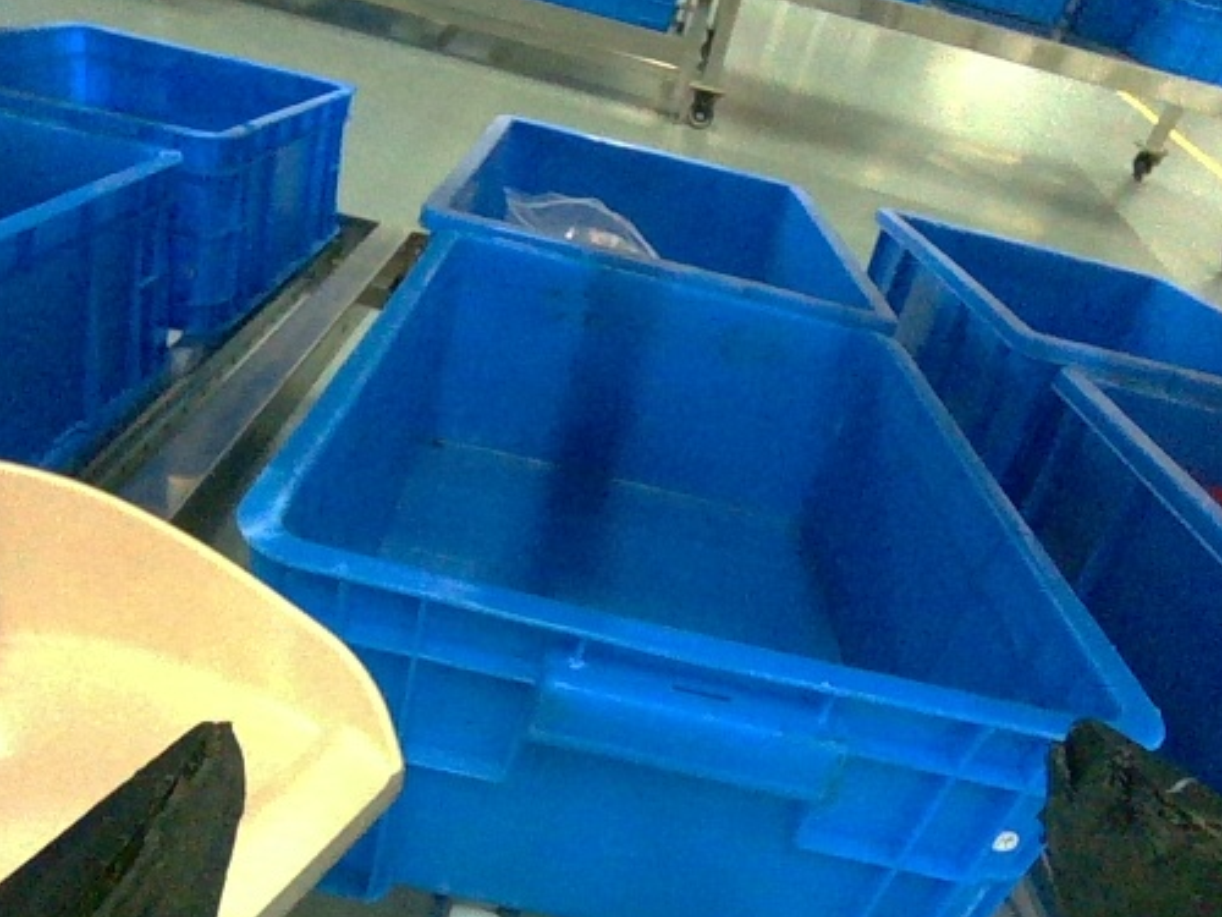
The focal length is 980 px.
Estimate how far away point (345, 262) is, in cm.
96.9
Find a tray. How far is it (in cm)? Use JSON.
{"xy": [113, 690], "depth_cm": 27.9}
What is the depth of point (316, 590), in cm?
31.2
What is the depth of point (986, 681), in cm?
42.5
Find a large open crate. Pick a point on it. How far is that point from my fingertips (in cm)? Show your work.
Where the fingertips would meet: at (629, 761), depth ≈ 10.1 cm
Large open crate: at (673, 592), depth ≈ 64.6 cm
Ahead = object depth − fingertip depth = 64.6 − 10.1 = 54.5 cm
Right of the fingertips ≈ 7.7 cm
Down from the fingertips ≈ 1.3 cm
Distance = √(ahead² + right² + down²) = √(54.5² + 7.7² + 1.3²) = 55.1 cm
